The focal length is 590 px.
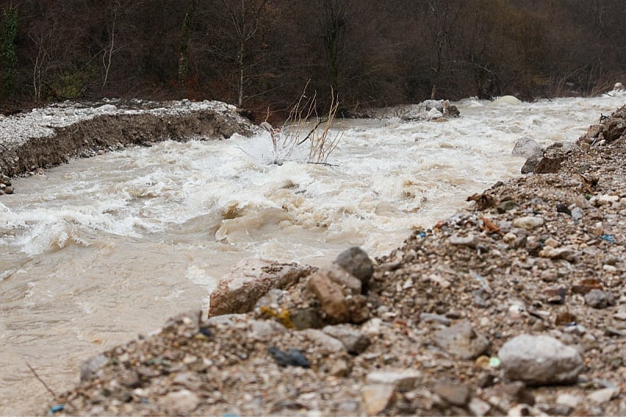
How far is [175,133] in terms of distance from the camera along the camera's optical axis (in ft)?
45.6

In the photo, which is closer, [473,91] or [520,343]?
[520,343]

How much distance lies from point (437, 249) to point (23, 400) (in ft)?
8.51

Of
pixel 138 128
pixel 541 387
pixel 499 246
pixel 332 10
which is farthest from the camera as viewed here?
pixel 332 10

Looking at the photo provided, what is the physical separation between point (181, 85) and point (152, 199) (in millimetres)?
10724

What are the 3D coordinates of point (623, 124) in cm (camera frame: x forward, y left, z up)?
(804, -425, 115)

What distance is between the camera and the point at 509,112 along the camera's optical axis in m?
18.9

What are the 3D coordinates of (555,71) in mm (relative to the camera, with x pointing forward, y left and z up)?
(29984, -12372, 6995)

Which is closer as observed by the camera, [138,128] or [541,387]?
[541,387]

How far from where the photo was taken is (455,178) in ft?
29.5

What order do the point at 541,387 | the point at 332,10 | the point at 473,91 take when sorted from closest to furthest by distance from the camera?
the point at 541,387
the point at 332,10
the point at 473,91

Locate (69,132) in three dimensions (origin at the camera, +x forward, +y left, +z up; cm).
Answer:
(1150, 478, 149)

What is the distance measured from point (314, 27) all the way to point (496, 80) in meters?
9.34

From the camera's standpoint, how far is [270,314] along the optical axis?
3.02 meters

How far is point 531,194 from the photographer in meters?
4.82

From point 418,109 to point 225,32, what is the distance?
274 inches

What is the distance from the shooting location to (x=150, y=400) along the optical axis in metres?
2.22

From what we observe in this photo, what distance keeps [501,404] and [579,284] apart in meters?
1.29

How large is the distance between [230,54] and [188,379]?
19.2m

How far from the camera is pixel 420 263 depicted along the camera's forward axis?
3.48 meters

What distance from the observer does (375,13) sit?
2491 centimetres

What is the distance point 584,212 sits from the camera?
458 centimetres
